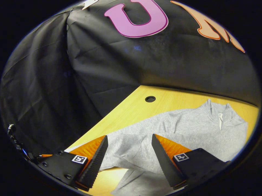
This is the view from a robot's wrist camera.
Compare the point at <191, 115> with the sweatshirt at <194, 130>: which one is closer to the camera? The sweatshirt at <194, 130>
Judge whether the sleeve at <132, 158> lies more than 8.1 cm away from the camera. Yes
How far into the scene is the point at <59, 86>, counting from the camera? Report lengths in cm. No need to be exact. 49 cm
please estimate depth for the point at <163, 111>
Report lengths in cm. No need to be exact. 35 cm
